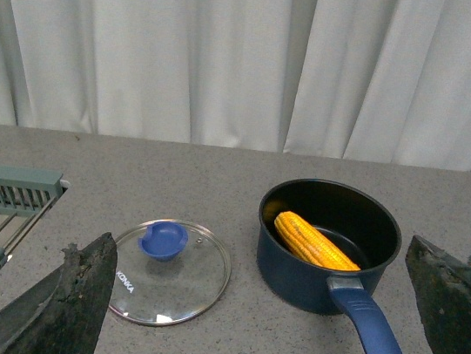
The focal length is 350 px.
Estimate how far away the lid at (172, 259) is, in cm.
41.0
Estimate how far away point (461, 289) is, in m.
0.077
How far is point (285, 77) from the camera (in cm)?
64.5
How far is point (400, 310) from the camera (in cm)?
41.6
